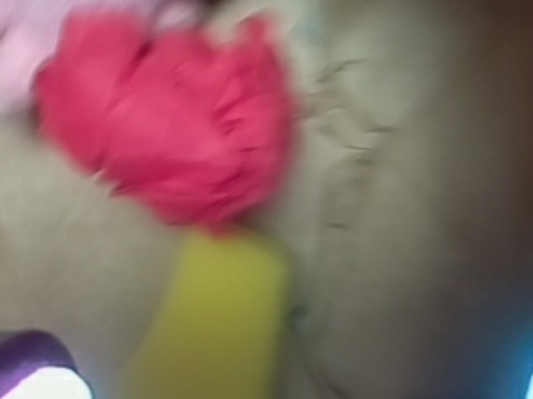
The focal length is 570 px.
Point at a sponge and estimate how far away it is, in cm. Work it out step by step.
Pixel: (198, 382)
Endpoints: (138, 351), (277, 358)
Size in the image = sqrt((277 - 138)^2 + (358 - 351)^2) = 139 px
Physical size ≈ 3.2 cm
Distance = focal length * physical size / size in the image = 570 * 3.2 / 139 = 13.1 cm
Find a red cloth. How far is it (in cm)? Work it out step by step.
Pixel: (179, 117)
Endpoints: (40, 115), (291, 123)
Size in the image = sqrt((291 - 40)^2 + (123 - 115)^2) = 251 px
Physical size ≈ 4.9 cm
Distance = focal length * physical size / size in the image = 570 * 4.9 / 251 = 11.1 cm
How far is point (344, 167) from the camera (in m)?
0.153
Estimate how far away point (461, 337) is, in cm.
15.7
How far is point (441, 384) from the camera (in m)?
0.157
